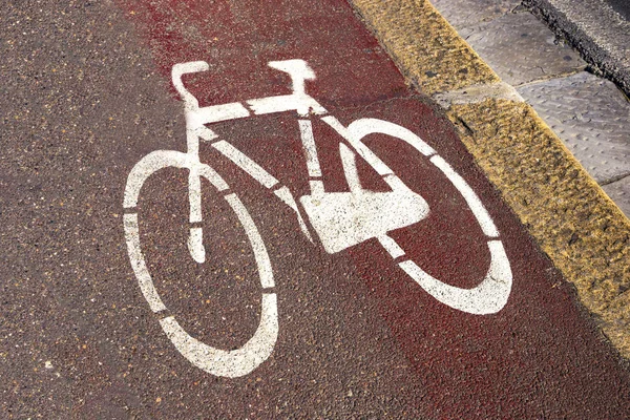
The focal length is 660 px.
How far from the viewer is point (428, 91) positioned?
4.20 m

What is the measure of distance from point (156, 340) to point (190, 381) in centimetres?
25

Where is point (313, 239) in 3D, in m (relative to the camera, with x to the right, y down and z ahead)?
(-0.01, 0.15, 3.32)

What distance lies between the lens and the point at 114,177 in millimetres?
3475

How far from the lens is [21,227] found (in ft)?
10.6

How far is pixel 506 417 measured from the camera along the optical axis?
2773 mm

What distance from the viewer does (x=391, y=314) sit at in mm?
3068

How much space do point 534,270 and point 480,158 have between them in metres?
0.80

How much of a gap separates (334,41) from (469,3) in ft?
3.99

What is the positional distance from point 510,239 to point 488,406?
971 millimetres

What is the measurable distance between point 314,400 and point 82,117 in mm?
2145

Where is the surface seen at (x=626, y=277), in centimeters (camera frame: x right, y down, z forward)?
(155, 34, 328)

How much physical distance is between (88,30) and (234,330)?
249cm

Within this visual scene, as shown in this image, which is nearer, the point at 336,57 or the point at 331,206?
the point at 331,206

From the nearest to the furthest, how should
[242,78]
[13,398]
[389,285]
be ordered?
[13,398] < [389,285] < [242,78]

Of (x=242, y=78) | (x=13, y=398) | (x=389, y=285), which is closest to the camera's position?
(x=13, y=398)

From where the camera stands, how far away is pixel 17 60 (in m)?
4.11

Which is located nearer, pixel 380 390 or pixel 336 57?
pixel 380 390

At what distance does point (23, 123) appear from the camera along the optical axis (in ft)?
12.2

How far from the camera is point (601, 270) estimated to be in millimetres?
3314

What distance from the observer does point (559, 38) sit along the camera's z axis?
468 cm

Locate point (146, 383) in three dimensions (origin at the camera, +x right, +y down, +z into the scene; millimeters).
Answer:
(-704, 726, 2748)

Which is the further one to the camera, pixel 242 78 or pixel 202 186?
pixel 242 78
